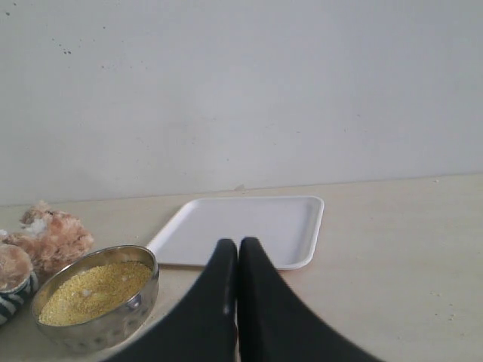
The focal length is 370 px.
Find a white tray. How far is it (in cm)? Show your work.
Position in the image: (284, 222)
Edge pixels: (159, 232), (318, 232)
Size in pixels = 318 - 159 = 159 px
Physical size ~ 25.8 cm
Distance = focal length * physical size / size in pixels = 370 * 25.8 / 159 = 60.0 cm
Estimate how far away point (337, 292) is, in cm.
42.5
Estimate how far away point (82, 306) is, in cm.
42.5
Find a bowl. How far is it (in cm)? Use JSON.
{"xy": [103, 332], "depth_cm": 37.7}
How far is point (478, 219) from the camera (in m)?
0.505
